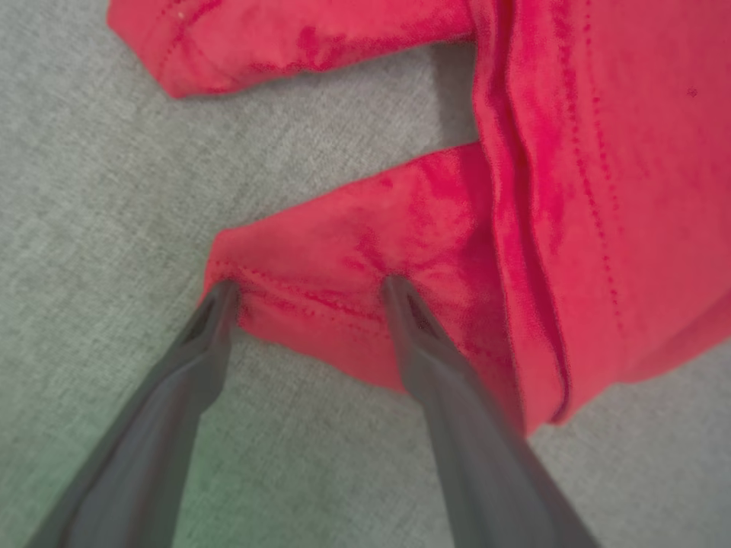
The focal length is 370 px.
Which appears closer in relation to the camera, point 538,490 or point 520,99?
point 538,490

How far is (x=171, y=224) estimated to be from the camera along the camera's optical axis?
0.277 feet

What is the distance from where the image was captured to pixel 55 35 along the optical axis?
3.12 inches

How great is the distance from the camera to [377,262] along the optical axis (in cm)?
9.6

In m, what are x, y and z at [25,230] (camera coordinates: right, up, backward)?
(-0.079, 0.010, -0.078)

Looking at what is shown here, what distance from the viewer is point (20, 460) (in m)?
0.08

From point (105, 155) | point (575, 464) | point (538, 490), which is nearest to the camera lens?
point (538, 490)

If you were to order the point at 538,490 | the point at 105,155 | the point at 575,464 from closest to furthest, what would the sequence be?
1. the point at 538,490
2. the point at 105,155
3. the point at 575,464

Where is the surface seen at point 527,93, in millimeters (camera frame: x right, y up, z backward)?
(38, 43, -91)

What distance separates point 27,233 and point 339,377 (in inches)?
3.20

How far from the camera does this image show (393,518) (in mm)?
98

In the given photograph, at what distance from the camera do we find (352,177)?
9.3 cm

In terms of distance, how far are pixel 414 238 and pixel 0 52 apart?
110 mm

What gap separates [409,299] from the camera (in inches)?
3.67

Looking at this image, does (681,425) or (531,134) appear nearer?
(531,134)

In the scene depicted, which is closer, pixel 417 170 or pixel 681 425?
pixel 417 170

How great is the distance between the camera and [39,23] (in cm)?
7.8

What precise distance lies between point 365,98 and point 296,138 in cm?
2.0

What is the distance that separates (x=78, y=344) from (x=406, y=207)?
8.4 centimetres

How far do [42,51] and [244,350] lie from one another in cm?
8.7

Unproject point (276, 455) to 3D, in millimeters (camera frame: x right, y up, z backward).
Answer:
(-22, -44, -91)

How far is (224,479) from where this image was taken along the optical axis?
88mm

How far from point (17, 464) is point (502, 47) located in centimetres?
15.1
